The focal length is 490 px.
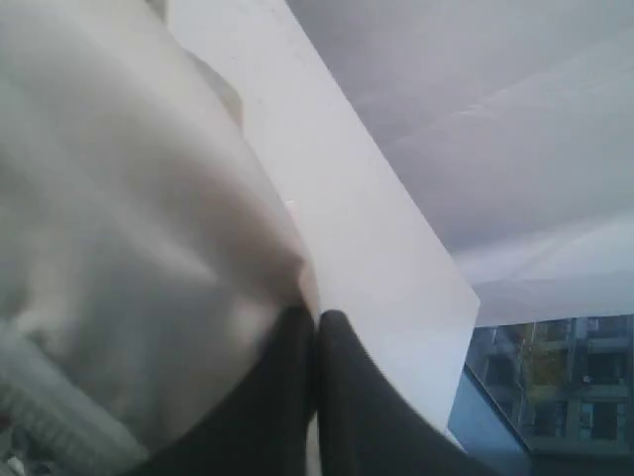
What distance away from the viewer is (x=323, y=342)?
0.10 metres

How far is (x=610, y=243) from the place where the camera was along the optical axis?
0.69 meters

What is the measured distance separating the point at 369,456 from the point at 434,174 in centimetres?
71.3

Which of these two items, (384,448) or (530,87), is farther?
(530,87)

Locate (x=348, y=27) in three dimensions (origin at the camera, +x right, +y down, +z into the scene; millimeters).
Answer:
(44, -256, 661)

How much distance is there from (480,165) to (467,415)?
64.12 inches

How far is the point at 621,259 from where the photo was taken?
68.3 centimetres

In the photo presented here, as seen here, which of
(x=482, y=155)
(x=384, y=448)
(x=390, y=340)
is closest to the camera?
(x=384, y=448)

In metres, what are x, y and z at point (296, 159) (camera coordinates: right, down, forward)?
(-0.020, -0.063, 0.522)

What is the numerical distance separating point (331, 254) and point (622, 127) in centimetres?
38.3

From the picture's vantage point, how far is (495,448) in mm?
2128

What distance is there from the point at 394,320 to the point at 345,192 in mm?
161

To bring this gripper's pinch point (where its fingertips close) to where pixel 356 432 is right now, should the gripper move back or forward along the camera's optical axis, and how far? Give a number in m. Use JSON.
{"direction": "back", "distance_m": 0.051}

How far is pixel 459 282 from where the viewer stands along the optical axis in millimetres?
700

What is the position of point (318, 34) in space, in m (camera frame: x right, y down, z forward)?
(0.004, -0.255, 0.683)

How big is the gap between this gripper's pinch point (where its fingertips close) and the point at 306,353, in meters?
0.03

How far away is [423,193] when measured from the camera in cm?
77.6

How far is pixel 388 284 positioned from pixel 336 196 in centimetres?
12.5

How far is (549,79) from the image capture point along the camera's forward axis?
587mm

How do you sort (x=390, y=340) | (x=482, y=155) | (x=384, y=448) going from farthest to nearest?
(x=482, y=155), (x=390, y=340), (x=384, y=448)

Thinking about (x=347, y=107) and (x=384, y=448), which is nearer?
(x=384, y=448)

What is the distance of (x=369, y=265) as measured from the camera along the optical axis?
564mm

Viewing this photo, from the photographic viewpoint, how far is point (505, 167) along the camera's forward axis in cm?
69.2

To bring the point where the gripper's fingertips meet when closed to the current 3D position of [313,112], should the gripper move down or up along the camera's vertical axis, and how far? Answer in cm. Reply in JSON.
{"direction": "up", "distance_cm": 15.3}

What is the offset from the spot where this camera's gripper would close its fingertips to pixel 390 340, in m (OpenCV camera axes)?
(0.086, 0.108, 0.438)

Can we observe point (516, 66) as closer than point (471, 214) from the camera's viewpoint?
Yes

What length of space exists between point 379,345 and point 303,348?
469 mm
